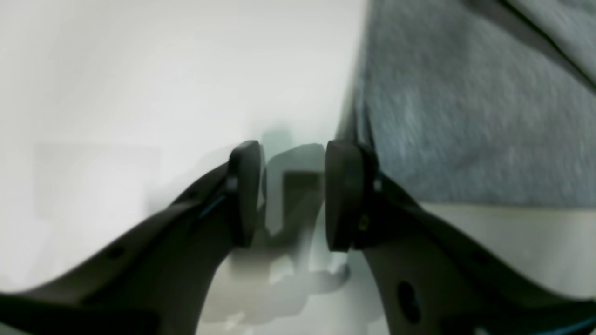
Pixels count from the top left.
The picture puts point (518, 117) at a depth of 14.9 cm.
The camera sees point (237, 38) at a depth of 11.5 cm.
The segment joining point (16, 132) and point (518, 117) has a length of 25.3 cm.
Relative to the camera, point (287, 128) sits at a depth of 12.4 cm.
